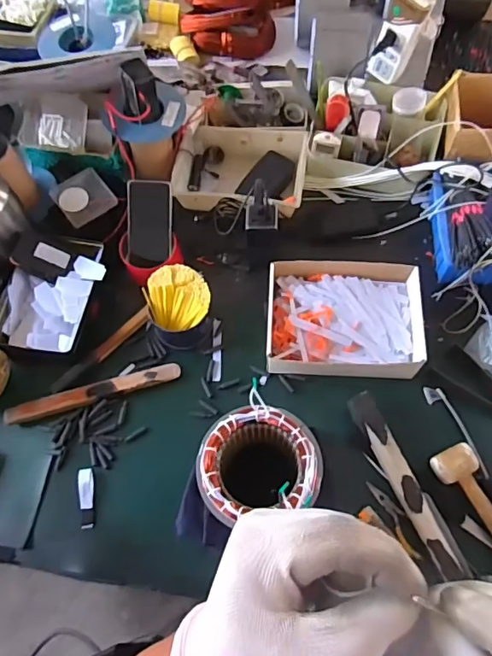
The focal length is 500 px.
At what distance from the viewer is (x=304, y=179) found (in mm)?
965

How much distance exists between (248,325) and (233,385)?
0.366 feet

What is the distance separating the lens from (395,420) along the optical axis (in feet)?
2.619

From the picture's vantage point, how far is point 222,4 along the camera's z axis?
1209mm

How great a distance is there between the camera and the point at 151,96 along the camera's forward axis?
84.4cm

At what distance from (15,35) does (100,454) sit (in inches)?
38.17

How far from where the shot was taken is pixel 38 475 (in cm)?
77.0

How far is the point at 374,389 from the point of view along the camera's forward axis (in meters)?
0.816

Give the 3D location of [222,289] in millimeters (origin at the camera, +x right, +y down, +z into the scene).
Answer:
(-43, -69, 899)

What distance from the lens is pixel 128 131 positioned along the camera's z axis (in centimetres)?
90.6

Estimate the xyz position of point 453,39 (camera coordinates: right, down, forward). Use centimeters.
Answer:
(47.8, -66.3, 113.9)

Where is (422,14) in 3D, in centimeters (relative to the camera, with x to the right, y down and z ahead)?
(26.9, -47.7, 75.6)

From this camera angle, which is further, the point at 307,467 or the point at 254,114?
the point at 254,114

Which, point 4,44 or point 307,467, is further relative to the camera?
point 4,44

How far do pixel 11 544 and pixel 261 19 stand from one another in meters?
1.191

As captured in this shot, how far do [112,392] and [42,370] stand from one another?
5.44 inches

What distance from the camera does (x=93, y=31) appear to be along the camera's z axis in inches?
38.74

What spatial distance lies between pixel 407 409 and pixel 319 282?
252 mm

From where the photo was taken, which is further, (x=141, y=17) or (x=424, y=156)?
(x=141, y=17)

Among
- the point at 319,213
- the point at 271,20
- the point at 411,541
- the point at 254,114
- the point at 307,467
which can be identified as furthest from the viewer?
the point at 271,20

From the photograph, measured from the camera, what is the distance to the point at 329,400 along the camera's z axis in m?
0.806

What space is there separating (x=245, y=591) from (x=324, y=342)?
596 millimetres

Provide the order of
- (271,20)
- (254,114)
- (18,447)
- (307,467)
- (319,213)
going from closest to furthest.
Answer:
1. (307,467)
2. (18,447)
3. (319,213)
4. (254,114)
5. (271,20)
